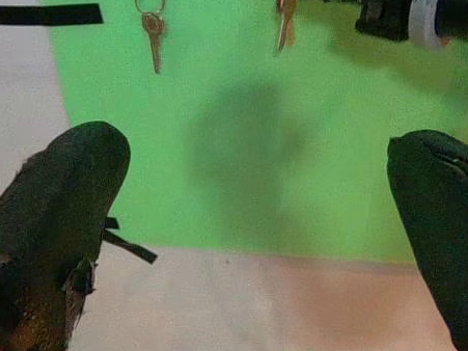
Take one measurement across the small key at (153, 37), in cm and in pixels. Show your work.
Physical size: about 4.1 cm
Edges: (153, 12), (153, 62)
Size in pixels = 62 - 12 = 50 px
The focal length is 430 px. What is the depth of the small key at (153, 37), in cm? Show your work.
Distance from the camera = focal length * physical size / size in pixels = 430 * 4.1 / 50 = 35.3 cm
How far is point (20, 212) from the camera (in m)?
0.065
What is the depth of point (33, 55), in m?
0.360
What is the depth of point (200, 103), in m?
0.364
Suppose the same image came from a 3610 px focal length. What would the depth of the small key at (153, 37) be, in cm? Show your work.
Distance from the camera = focal length * physical size / size in pixels = 3610 * 4.1 / 50 = 296.0 cm
